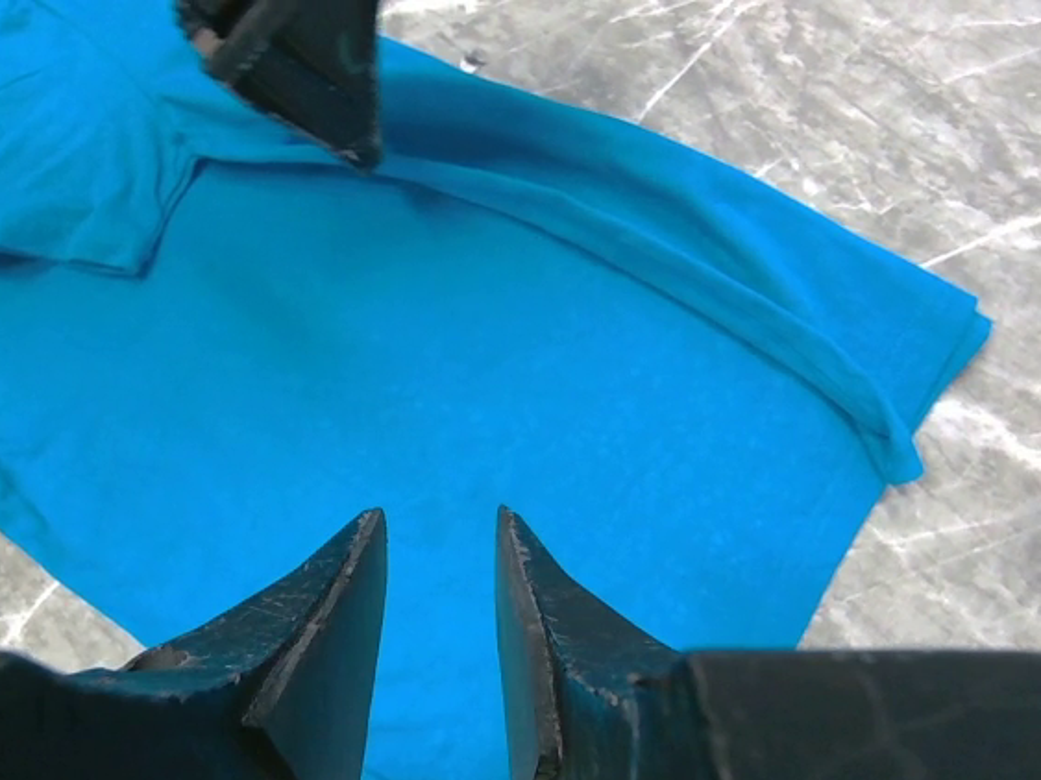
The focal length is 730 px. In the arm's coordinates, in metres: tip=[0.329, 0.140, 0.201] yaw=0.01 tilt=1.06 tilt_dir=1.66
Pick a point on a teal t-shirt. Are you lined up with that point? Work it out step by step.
Teal t-shirt: at (163, 333)
Where the gripper would land, going straight down: (510, 553)
Offset right in the picture ≈ -0.178 m
Offset up in the picture ≈ 0.112 m
Picture right, in the arm's axes = (cos(yaw), sin(yaw)) = (cos(0.01), sin(0.01)) = (1.000, 0.010)
Picture up, in the arm's axes = (-sin(yaw), cos(yaw)) = (-0.010, 1.000)
Move = offset right · picture right + offset up · picture up = -0.178 · (1.000, 0.010) + 0.112 · (-0.010, 1.000) = (-0.179, 0.110) m
New position = tip + move = (0.329, 0.140) + (-0.179, 0.110) = (0.150, 0.250) m
Length of the move = √((-0.179)² + 0.110²) = 0.210 m
Lined up (within 0.02 m)? 0.210 ≥ 0.02, so no
